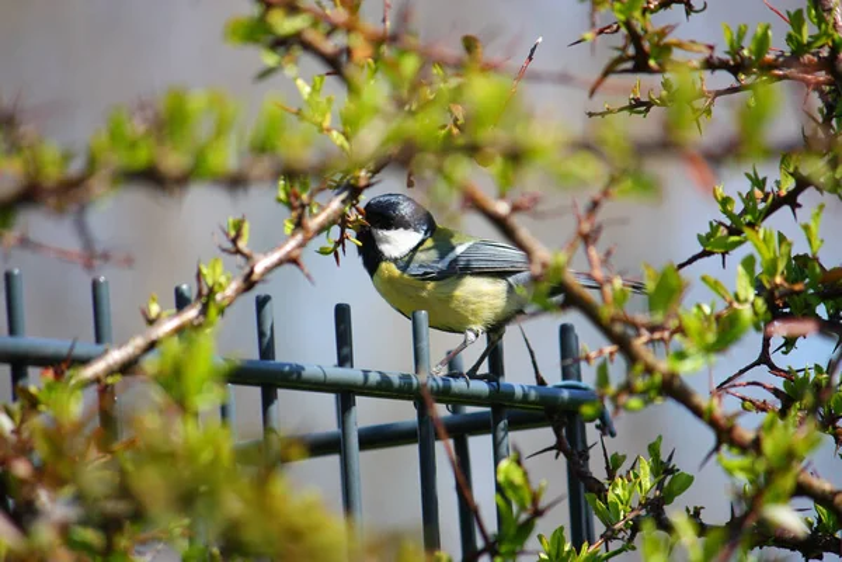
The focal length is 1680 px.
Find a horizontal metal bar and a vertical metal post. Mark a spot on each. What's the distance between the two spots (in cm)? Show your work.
Horizontal metal bar: pixel (407, 385), depth: about 81.5 cm
Vertical metal post: pixel (424, 437), depth: about 81.1 cm
Difference in the image plane: about 2.6 cm
Depth difference = 81.5 - 81.1 = 0.4 cm
Straight-line distance = sqrt(difference in the image plane^2 + depth difference^2) = sqrt(2.6^2 + 0.4^2) = 2.6 cm
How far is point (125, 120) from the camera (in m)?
0.645
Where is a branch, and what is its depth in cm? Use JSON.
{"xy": [223, 298], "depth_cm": 72.1}
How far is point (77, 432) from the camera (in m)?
0.642
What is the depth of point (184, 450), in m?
0.629
